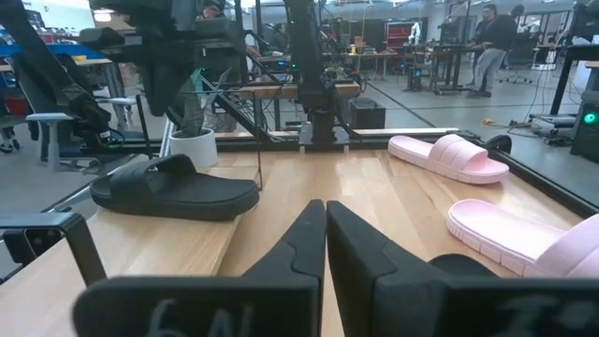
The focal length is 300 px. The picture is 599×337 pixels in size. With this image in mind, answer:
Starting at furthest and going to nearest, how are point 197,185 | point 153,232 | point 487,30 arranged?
point 487,30
point 197,185
point 153,232

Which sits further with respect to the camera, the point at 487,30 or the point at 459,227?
the point at 487,30

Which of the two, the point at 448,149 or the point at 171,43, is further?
the point at 448,149

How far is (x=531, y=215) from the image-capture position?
0.44 meters

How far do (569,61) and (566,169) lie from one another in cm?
175.9

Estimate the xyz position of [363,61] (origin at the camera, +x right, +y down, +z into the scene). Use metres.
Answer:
(0.960, -1.587, 4.505)

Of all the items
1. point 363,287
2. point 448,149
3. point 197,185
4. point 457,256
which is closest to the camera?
point 363,287

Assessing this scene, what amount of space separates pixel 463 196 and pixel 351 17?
173.99 inches

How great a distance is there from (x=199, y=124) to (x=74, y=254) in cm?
57.3

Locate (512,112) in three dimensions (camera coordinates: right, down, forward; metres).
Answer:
(2.937, -0.764, 4.145)

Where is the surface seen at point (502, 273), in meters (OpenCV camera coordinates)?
(0.226, 0.117, 0.335)

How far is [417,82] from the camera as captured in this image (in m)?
4.62

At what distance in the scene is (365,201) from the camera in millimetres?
507

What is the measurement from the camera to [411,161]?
0.65m

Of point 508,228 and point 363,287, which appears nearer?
point 363,287

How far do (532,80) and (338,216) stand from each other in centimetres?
545.1

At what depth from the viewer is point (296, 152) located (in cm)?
76.4

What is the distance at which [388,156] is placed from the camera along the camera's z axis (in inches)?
27.69

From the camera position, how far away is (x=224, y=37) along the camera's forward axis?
31.6 centimetres

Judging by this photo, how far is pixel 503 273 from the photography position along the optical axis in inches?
13.18

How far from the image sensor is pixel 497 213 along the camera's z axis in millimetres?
407

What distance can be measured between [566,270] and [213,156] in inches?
24.54

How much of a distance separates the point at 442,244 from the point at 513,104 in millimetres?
5017
